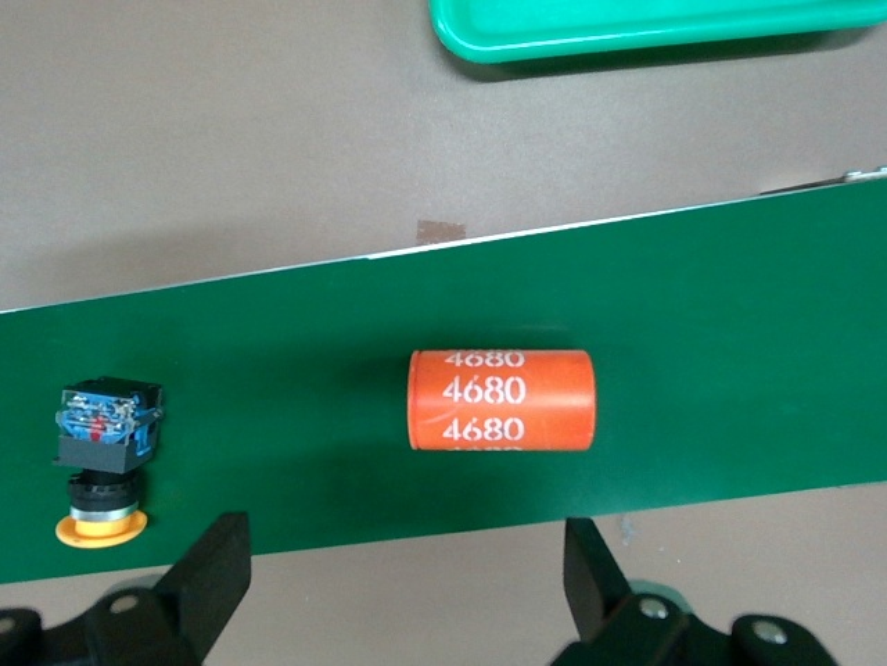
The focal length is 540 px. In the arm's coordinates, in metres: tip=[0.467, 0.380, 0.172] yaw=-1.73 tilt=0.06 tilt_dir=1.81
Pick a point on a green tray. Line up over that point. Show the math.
Green tray: pixel (485, 31)
Spot straight below the gripper: (443, 389)
Offset right in the image ≈ 0.027 m
Offset up in the image ≈ 0.209 m
Image right, in the arm's axes = (cos(yaw), sin(yaw)) = (cos(-1.73), sin(-1.73)) = (-0.159, -0.987)
Image up, in the arm's axes = (-sin(yaw), cos(yaw)) = (0.987, -0.159)
Move = offset right × image right + offset up × image up = 0.027 × (-0.159, -0.987) + 0.209 × (0.987, -0.159) = (0.202, -0.060) m
New position = tip + move = (0.467, 0.380) + (0.202, -0.060) = (0.669, 0.320) m
Length of the move = √(0.202² + (-0.060)²) = 0.211 m
Lined up before moving (within 0.02 m)? 0.211 ≥ 0.02, so no
